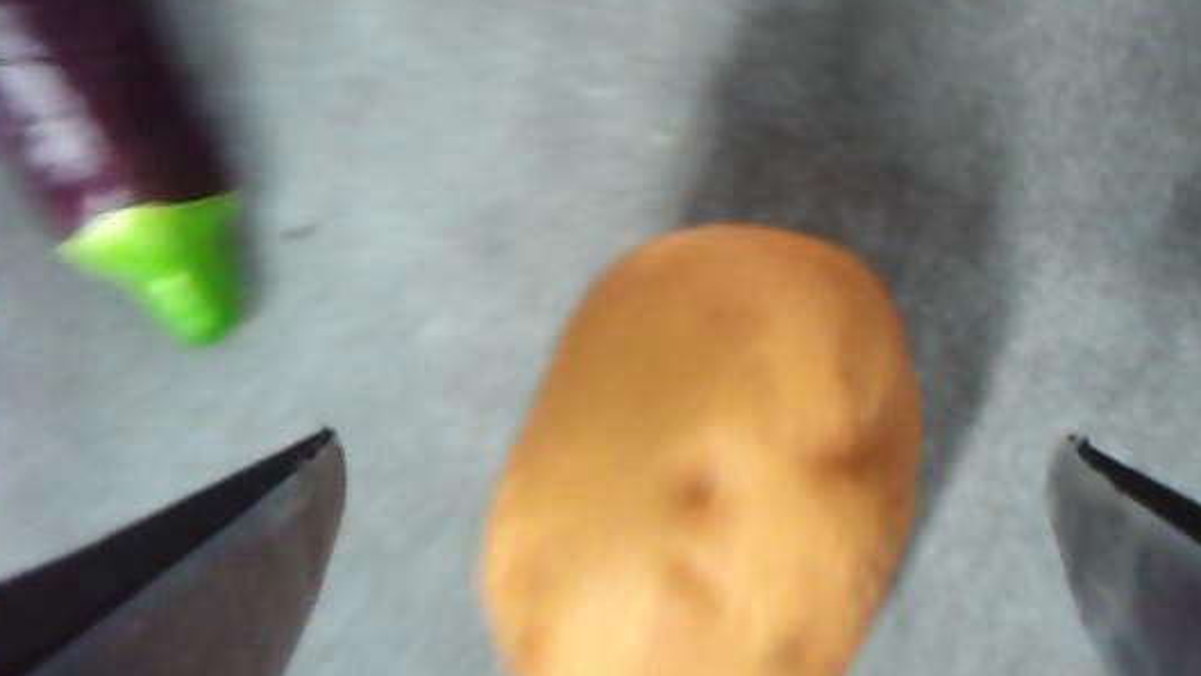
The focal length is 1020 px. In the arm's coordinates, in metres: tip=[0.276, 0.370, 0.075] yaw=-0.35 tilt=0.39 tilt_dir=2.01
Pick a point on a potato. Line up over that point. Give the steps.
Potato: pixel (704, 502)
Spot straight below the gripper: (717, 453)
Error right in the image: about -0.001 m
Error up in the image: about -0.007 m
Image right, in the arm's axes = (cos(yaw), sin(yaw)) = (cos(-0.35), sin(-0.35)) = (0.939, -0.343)
Image up, in the arm's axes = (-sin(yaw), cos(yaw)) = (0.343, 0.939)
Move = error right * image right + error up * image up = -0.001 * (0.939, -0.343) + (-0.007) * (0.343, 0.939) = (-0.003, -0.006) m
New position = tip + move = (0.276, 0.370) + (-0.003, -0.006) = (0.273, 0.364) m
Distance to move = sqrt((-0.003)^2 + (-0.006)^2) = 0.007 m
Lined up before the move (within 0.02 m)? 0.007 < 0.02, so yes
